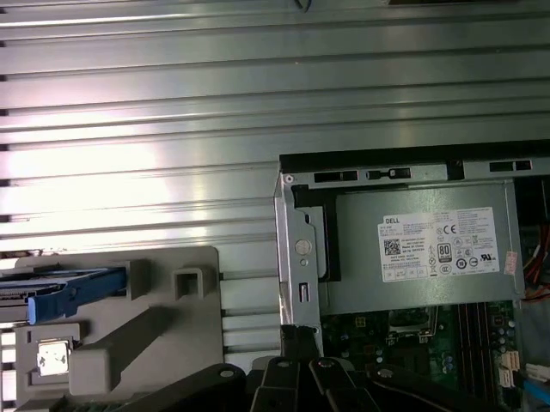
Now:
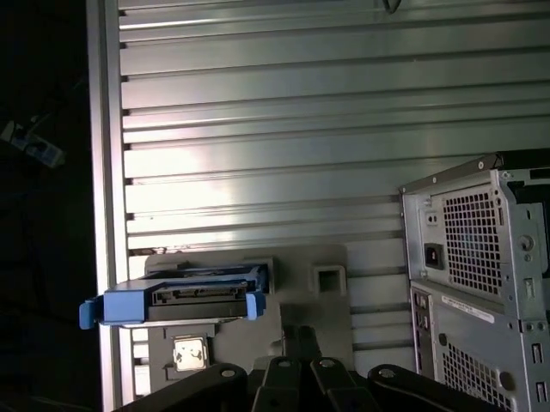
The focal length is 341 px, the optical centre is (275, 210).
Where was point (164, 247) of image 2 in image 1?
[40, 249]
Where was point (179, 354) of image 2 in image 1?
[42, 359]
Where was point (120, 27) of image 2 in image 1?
[0, 24]
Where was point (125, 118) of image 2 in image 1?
[1, 119]
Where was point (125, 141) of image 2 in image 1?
[2, 141]
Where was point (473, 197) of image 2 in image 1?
hidden
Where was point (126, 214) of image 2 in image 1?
[2, 215]
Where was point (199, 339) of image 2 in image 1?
[64, 342]
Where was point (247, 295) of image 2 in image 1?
[29, 299]
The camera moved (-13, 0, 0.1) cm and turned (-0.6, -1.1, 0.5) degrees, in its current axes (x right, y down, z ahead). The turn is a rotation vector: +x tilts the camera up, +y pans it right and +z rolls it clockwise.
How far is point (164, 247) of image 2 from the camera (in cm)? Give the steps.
Same point in image 1: (40, 249)
Lens distortion: small
Corrected for the turn = (40, 249) rotated by (0.6, 1.1, -0.5) degrees = (50, 247)
Shift in x = 50 - 164 = -114 px
Pixels from centre = 50 - 275 = -225 px
Depth = (focal length * move right - pixels from centre * move ahead) / shift = (341 * (-13) - (-225) * 0.1) / (-114) = (-4433 - (-22.5)) / (-114) = -4410.5 / (-114) = 38.7 cm
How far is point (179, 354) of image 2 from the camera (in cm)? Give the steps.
Same point in image 1: (42, 359)
Lens distortion: small
Corrected for the turn = (42, 359) rotated by (0.6, 1.1, -0.5) degrees = (54, 355)
Shift in x = 54 - 179 = -125 px
Pixels from centre = 54 - 275 = -221 px
Depth = (focal length * move right - pixels from centre * move ahead) / shift = (341 * (-13) - (-221) * 0.1) / (-125) = (-4433 - (-22.1)) / (-125) = -4410.9 / (-125) = 35.3 cm
